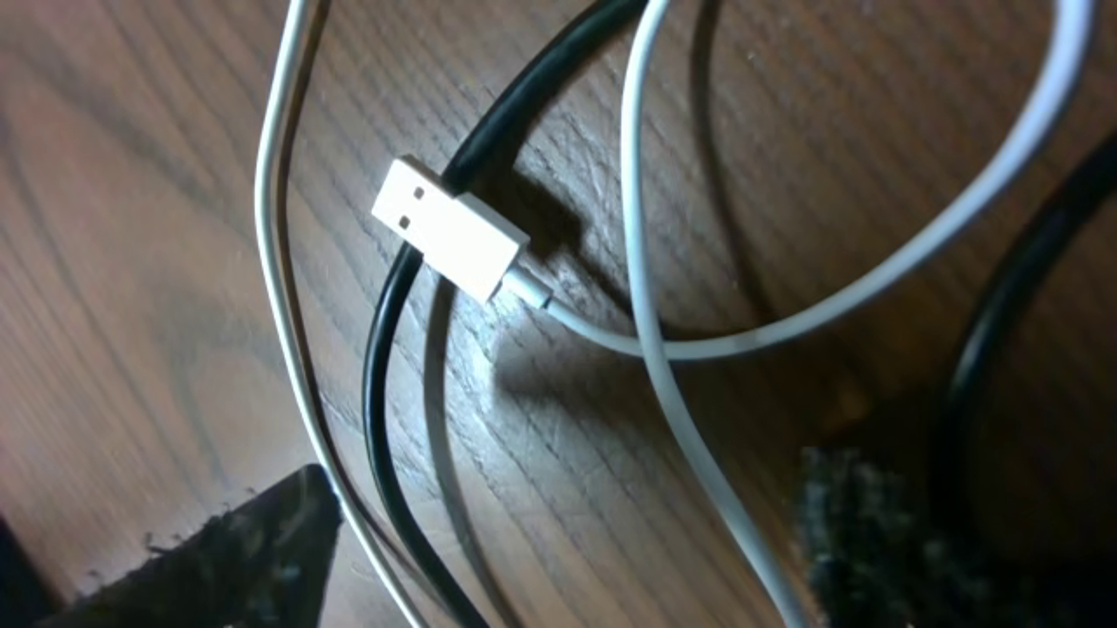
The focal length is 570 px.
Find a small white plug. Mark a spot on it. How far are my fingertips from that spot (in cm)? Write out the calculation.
Where the fingertips would meet: at (552, 519), depth ≈ 9.5 cm
Small white plug: at (466, 238), depth ≈ 9.3 cm
Forward = object depth − fingertip depth = 9.3 − 9.5 = -0.2 cm
Right of the fingertips ≈ -1.4 cm
Down from the fingertips ≈ -4.7 cm
Distance = √(forward² + right² + down²) = √((-0.2)² + (-1.4)² + (-4.7)²) = 4.9 cm
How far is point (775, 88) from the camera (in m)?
0.084
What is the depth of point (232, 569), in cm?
7.0
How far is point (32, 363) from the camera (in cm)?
18.6
